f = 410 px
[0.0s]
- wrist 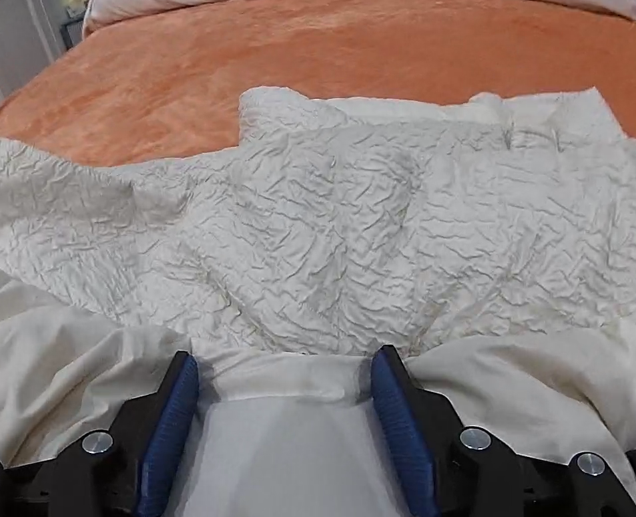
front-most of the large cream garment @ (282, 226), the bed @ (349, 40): the large cream garment
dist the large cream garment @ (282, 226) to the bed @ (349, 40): 408 millimeters
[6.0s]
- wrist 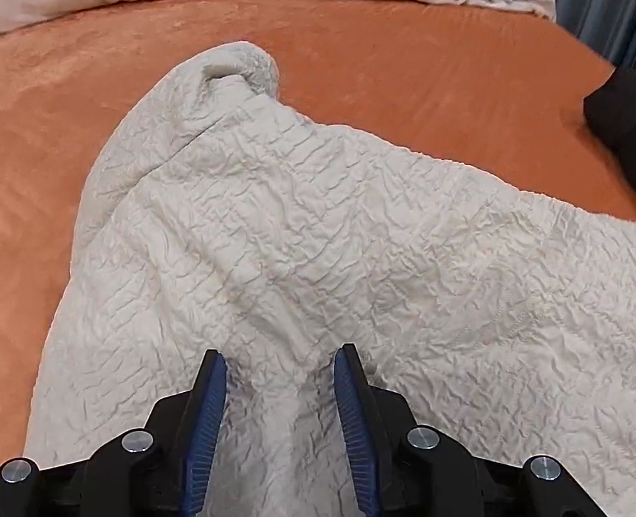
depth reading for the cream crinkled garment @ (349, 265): 131 millimeters
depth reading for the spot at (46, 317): 237 millimeters
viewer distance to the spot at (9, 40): 579 millimeters
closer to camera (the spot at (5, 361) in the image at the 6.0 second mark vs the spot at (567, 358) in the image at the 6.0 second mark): the spot at (567, 358) in the image at the 6.0 second mark
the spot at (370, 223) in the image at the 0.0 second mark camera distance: 126 millimeters
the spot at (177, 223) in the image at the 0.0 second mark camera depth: 146 millimeters
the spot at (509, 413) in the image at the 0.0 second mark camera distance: 90 millimeters
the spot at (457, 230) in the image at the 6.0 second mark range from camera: 135 millimeters
